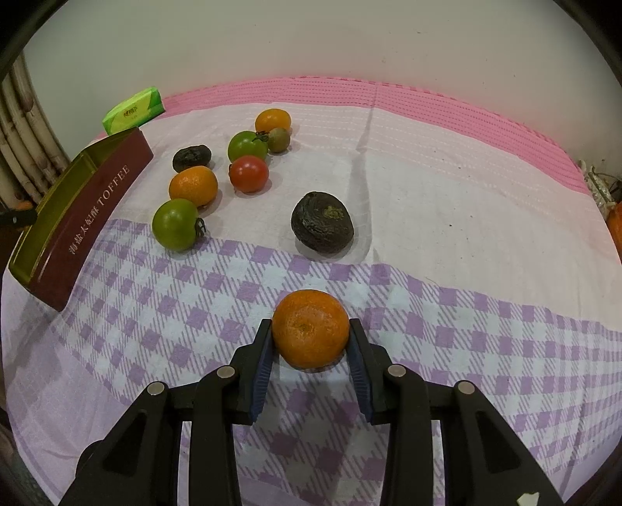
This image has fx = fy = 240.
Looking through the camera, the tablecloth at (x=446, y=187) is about 176 millimeters away.
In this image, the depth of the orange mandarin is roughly 97 millimeters.
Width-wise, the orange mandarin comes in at 35 millimeters.
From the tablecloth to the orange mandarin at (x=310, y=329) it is 171 millimeters.
